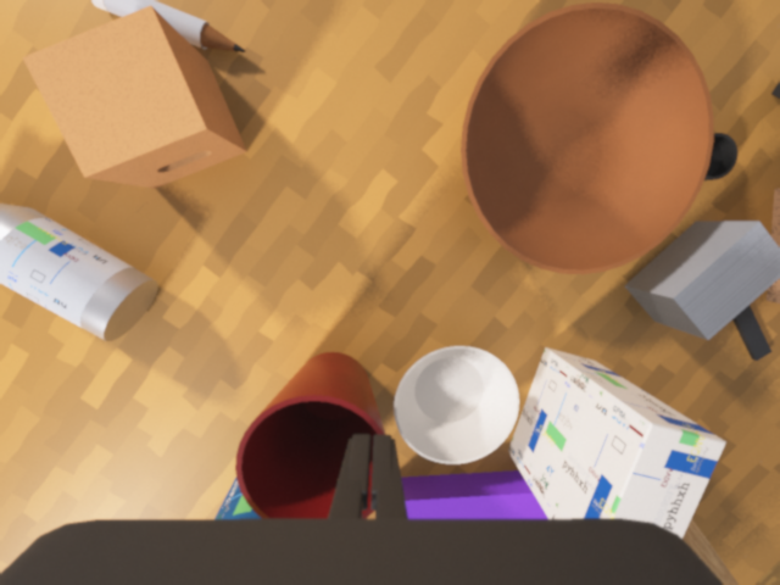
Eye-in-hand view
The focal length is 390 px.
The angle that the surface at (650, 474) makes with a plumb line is 90 deg.
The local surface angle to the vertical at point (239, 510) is 0 deg.
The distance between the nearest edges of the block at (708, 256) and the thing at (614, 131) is 31 mm.
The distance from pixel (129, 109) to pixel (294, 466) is 218 mm.
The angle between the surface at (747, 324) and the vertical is 89 deg.
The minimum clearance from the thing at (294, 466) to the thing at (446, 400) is 12 mm.
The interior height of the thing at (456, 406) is 26 mm.
